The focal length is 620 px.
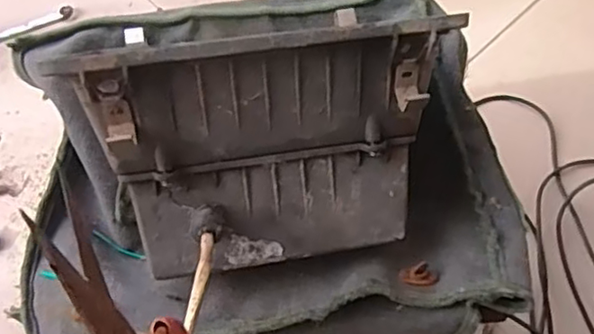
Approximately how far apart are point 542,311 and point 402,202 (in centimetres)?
42.0

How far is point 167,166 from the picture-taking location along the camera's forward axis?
40.6 cm

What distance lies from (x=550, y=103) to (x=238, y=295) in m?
0.623

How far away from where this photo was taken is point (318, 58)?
38.2 cm

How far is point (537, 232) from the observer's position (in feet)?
2.620

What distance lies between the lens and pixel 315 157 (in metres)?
0.426

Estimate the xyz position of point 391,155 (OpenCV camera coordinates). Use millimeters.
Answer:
(67, -9, 437)

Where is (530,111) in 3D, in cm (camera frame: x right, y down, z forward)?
(33.5, -8.0, 88.1)

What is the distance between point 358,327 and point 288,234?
0.091 metres

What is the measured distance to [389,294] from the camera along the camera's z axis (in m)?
0.445

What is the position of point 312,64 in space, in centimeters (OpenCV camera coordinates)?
(1.0, -6.4, 38.4)

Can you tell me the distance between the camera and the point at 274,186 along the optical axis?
430 millimetres

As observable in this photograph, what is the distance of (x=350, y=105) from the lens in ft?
1.330

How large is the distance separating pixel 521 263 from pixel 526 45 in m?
0.568

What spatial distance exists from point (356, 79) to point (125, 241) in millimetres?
240

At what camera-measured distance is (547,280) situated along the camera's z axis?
2.568 ft

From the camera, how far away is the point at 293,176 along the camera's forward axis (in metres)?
0.430

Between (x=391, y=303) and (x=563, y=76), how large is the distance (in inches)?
24.25
